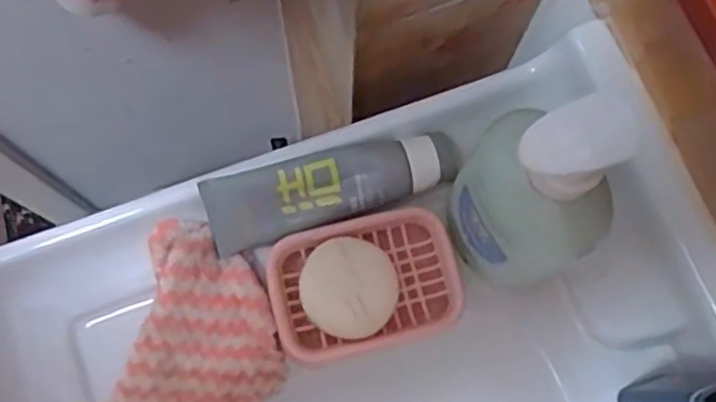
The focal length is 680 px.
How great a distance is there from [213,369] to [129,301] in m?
0.077

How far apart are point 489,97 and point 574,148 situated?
0.199 m

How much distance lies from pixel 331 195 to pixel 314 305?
0.075m

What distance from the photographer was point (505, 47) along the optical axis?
58.0cm

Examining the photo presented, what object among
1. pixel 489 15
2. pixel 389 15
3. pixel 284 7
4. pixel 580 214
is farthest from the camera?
pixel 284 7

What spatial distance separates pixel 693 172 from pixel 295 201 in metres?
0.254

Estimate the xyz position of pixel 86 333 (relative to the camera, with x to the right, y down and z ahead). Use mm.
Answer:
(-188, 92, 473)

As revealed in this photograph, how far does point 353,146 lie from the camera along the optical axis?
1.519 feet

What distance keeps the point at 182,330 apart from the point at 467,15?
302 mm

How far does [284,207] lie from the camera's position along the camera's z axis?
45.4 cm

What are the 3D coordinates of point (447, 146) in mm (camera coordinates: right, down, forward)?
(62, -38, 478)

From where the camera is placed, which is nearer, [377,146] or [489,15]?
[377,146]

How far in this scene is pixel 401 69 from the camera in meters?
0.556

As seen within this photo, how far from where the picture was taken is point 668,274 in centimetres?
45.5

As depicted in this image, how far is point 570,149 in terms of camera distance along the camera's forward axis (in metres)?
0.284

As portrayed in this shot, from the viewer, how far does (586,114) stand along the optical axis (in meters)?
0.277

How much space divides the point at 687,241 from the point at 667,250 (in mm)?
14

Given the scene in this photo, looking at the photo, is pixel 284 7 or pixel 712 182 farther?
pixel 284 7

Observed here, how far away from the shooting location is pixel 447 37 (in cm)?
52.8

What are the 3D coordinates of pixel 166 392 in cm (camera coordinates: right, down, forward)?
(-12.7, 12.7, 45.3)

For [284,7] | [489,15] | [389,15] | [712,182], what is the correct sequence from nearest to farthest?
[712,182]
[389,15]
[489,15]
[284,7]

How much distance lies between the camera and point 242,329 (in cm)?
45.6

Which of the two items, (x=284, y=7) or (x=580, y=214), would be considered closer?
(x=580, y=214)
